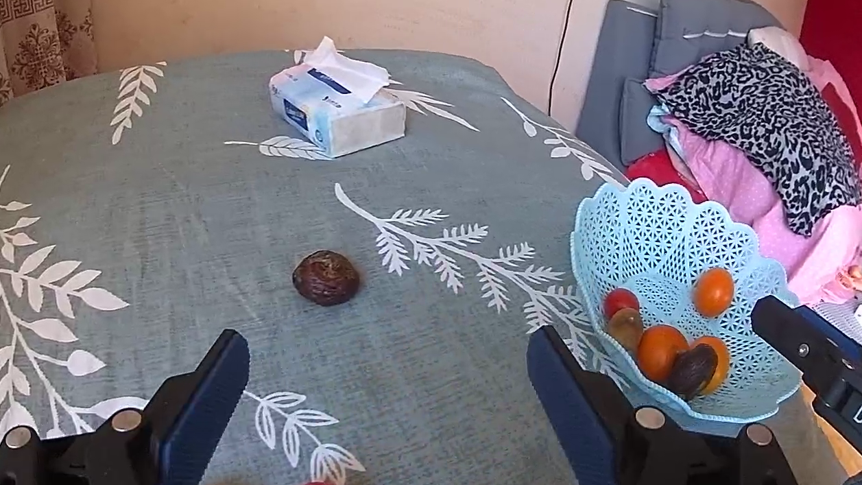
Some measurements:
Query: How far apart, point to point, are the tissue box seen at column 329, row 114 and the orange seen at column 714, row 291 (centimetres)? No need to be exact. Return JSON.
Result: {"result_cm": 36}
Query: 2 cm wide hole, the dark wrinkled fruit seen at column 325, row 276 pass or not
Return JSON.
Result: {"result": false}
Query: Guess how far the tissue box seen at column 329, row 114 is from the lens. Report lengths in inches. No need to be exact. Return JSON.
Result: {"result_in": 14}
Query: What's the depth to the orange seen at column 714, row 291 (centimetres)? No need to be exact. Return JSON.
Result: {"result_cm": 25}
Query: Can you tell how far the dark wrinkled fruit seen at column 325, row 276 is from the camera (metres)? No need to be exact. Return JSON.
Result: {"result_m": 0.25}
